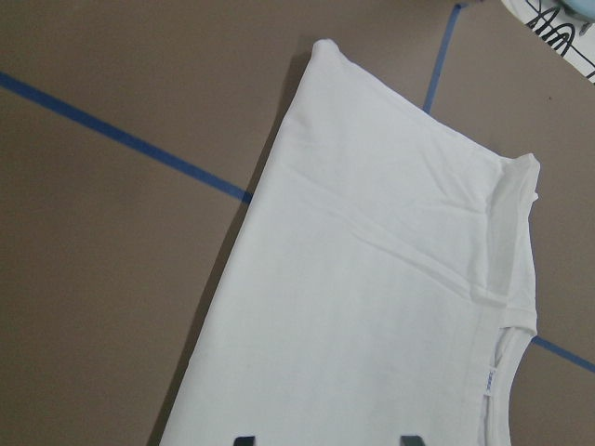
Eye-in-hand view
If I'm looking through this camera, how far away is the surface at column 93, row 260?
approx. 12.4 inches

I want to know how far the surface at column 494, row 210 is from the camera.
approx. 19.8 inches

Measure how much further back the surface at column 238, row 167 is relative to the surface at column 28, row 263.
approx. 3.1 inches

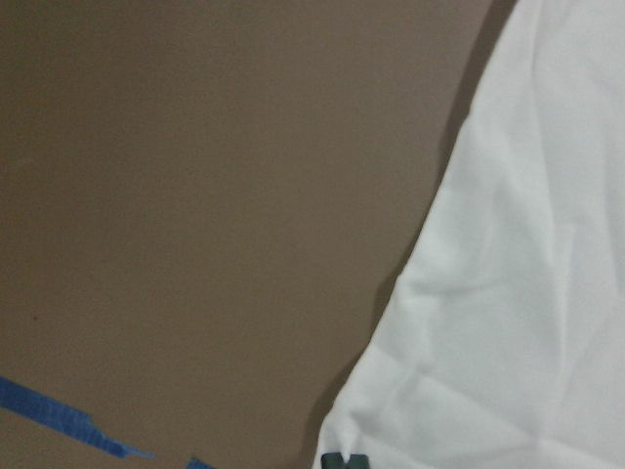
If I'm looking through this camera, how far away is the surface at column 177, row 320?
approx. 6.2 inches

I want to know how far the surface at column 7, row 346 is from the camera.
approx. 6.2 inches

